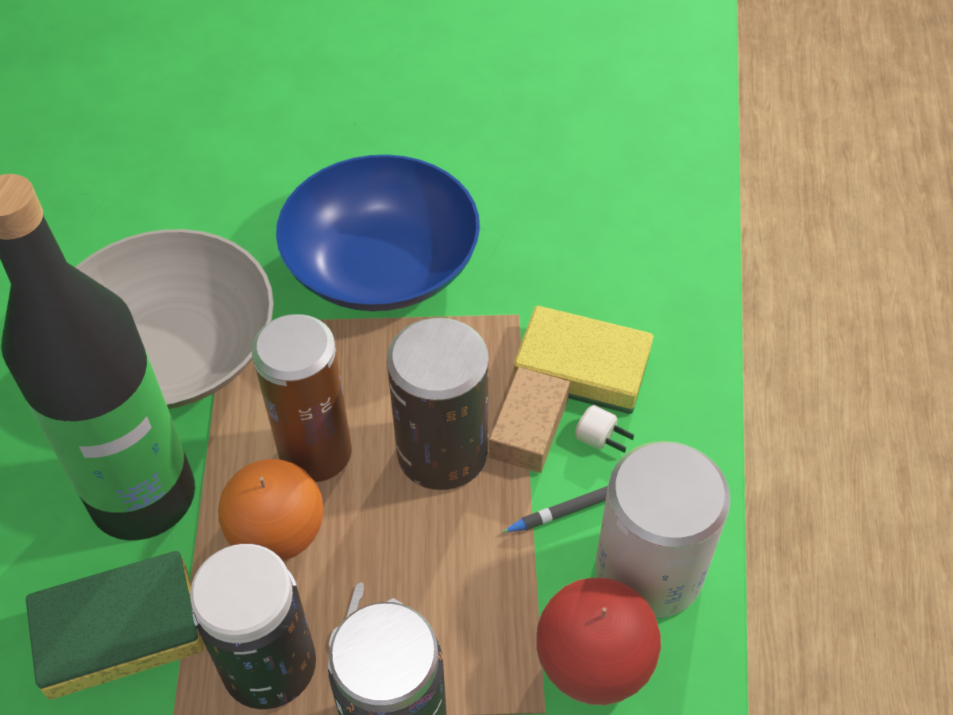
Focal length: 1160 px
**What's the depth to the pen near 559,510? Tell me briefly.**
Roughly 80.8 cm from the viewpoint.

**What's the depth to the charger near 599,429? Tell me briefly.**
Roughly 83.6 cm from the viewpoint.

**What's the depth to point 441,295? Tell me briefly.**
Roughly 93.9 cm from the viewpoint.

